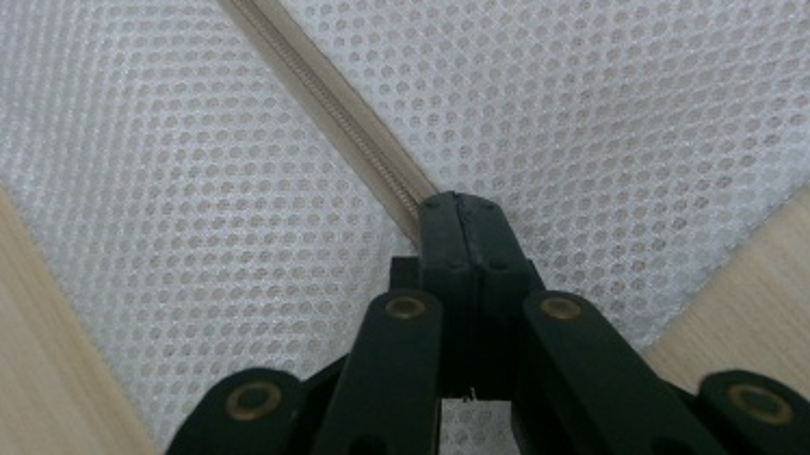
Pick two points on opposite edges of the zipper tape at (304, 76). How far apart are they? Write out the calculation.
Actual size ~ 1.2 cm
Opposite edges: (295, 95), (332, 65)
Apparent size = sqrt((332 - 295)**2 + (95 - 65)**2) = 48 px
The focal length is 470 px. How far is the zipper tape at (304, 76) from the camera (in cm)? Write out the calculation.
Depth = focal length * actual size / apparent size = 470 * 1.2 / 48 = 11.8 cm
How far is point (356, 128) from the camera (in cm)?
11.7
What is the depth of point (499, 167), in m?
0.096
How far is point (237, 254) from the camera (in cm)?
11.5
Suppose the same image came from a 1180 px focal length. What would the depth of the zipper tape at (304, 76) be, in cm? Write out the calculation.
Depth = focal length * actual size / apparent size = 1180 * 1.2 / 48 = 29.5 cm
